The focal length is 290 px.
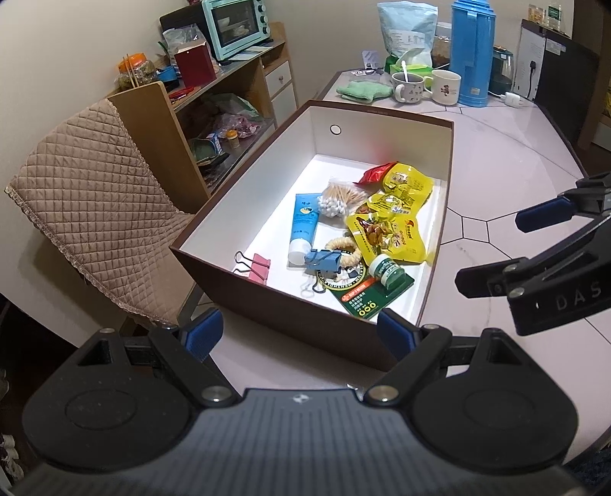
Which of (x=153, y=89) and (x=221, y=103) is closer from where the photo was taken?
(x=153, y=89)

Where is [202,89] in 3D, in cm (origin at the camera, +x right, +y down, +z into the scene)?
(-32.9, -51.4, 81.2)

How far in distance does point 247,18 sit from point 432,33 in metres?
0.88

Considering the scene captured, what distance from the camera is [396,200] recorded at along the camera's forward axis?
0.41 meters

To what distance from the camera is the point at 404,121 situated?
0.40 metres

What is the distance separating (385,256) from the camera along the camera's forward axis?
33.0cm

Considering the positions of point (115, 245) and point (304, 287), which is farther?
point (115, 245)

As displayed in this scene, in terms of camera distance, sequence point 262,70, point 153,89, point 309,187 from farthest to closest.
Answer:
point 262,70
point 153,89
point 309,187

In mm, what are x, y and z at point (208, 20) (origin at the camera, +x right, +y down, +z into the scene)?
(-362, -876, 818)

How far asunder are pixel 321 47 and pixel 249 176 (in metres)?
1.27

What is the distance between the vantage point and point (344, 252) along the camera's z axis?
38.1 cm

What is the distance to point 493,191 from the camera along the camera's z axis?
42.1 cm

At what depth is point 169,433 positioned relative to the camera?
0.04 metres

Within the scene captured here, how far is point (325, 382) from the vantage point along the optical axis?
0.28m

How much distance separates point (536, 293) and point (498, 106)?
85.5cm

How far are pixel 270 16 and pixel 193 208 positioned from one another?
107.8 cm

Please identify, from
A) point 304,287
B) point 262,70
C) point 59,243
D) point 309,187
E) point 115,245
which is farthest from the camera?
point 262,70

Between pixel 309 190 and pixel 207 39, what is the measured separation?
0.93 m

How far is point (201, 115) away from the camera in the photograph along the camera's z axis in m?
1.24

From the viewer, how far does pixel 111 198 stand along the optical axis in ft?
2.41

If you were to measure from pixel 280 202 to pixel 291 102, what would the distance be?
1.23 meters

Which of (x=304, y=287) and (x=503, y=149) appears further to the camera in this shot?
(x=503, y=149)

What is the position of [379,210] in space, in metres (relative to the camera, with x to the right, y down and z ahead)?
(0.118, -0.048, 0.412)
